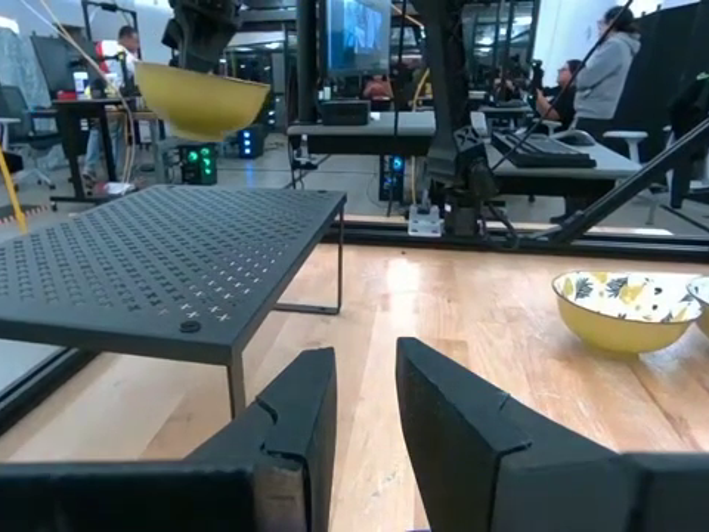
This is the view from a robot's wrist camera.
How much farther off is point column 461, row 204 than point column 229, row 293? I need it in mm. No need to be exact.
489 mm
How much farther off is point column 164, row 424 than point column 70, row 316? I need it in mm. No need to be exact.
128 mm
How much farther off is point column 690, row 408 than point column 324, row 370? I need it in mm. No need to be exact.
299 mm
